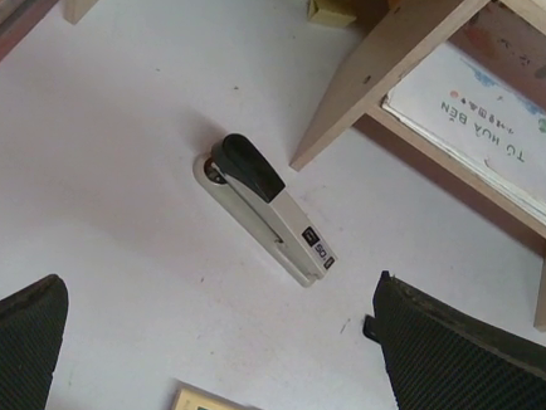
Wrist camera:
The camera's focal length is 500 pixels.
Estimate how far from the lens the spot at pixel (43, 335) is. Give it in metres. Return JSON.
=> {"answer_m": 0.123}
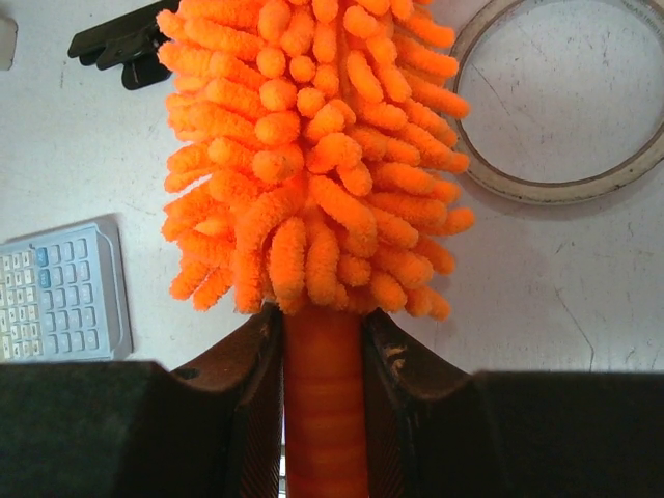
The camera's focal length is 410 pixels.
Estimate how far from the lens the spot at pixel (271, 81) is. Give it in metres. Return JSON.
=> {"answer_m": 0.108}
